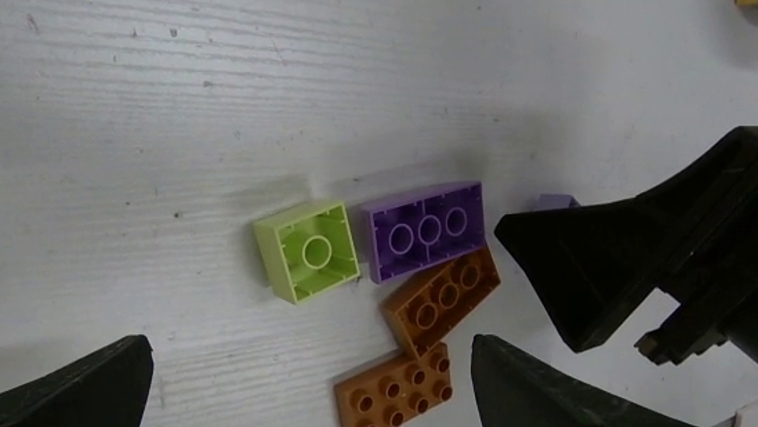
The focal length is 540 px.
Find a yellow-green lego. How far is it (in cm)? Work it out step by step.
Pixel: (307, 246)
Endpoints: (265, 264), (351, 238)
Apparent size = sqrt((351 - 265)**2 + (264 - 238)**2) = 90 px
True size ~ 3.5 cm
Depth = focal length * true size / apparent size = 540 * 3.5 / 90 = 21.0 cm
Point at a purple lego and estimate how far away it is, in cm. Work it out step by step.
Pixel: (421, 228)
Endpoints: (416, 189), (434, 265)
Apparent size = sqrt((434 - 416)**2 + (265 - 189)**2) = 78 px
True size ~ 3.5 cm
Depth = focal length * true size / apparent size = 540 * 3.5 / 78 = 24.2 cm
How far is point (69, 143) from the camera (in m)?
0.175
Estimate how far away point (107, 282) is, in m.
0.190
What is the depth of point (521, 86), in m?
0.278
